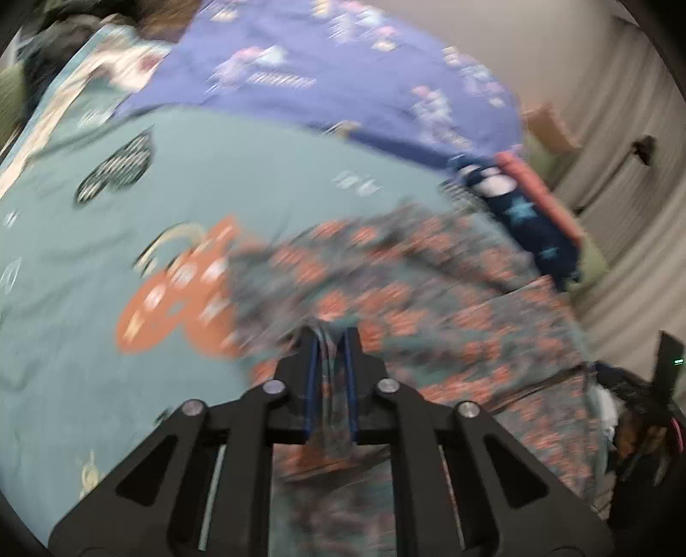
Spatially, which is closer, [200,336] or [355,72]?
[200,336]

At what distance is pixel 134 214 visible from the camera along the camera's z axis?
232mm

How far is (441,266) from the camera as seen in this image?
244mm

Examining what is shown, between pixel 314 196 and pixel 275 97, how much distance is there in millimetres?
437

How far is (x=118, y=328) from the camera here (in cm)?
15.6

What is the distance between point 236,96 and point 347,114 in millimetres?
275

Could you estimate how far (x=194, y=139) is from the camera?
30.9 cm

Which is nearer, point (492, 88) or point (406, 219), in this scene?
point (406, 219)

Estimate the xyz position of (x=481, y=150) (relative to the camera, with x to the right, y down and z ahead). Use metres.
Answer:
(0.568, -0.461, 0.812)

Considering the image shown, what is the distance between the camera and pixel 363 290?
18.7cm

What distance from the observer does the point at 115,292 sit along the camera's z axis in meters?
0.176

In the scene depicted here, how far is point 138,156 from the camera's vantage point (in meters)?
0.282

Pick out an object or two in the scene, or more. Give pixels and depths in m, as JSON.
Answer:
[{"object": "floral garment", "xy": [428, 300], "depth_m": 0.207}]

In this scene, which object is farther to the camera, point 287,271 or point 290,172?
point 290,172

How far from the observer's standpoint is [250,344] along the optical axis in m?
0.144

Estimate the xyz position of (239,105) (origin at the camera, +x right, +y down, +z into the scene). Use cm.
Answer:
(-20.6, -36.7, 47.3)

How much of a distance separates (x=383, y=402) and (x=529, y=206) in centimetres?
49.1

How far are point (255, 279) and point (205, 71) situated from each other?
710 millimetres
